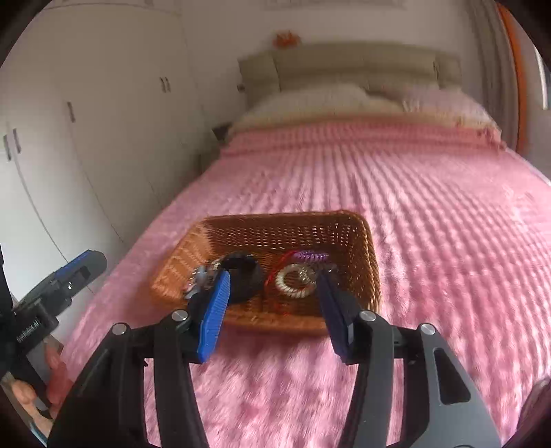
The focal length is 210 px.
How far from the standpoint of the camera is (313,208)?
0.43 metres

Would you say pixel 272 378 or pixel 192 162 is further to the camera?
pixel 192 162

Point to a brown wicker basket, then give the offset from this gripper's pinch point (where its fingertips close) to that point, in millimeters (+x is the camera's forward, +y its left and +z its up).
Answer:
(365, 241), offset (112, -108, 15)

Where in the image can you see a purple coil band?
(311,257)

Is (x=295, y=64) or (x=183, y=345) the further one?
(x=295, y=64)

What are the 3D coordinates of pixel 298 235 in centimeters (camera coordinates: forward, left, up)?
(32.4, -3.6, -1.7)

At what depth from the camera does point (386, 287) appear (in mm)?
246

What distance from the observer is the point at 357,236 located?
0.894ft

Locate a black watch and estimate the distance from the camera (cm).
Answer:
(246, 276), 26.3 cm

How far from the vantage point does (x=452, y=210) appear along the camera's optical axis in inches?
12.98

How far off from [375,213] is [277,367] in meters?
0.32

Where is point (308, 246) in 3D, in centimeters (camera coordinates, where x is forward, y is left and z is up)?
(32.5, -5.2, -3.6)

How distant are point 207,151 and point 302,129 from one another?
1.03m

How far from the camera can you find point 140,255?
1.381 ft

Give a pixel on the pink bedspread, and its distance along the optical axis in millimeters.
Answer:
[430, 207], 354 millimeters

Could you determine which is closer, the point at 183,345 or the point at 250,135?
the point at 183,345

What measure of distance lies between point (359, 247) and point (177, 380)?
0.812ft

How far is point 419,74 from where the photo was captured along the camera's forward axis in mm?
1023

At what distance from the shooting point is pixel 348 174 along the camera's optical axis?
1.763ft

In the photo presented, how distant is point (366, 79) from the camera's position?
117.5 cm

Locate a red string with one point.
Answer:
(270,277)

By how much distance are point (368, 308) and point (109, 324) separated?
0.41 metres

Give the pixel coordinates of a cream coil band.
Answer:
[296,281]
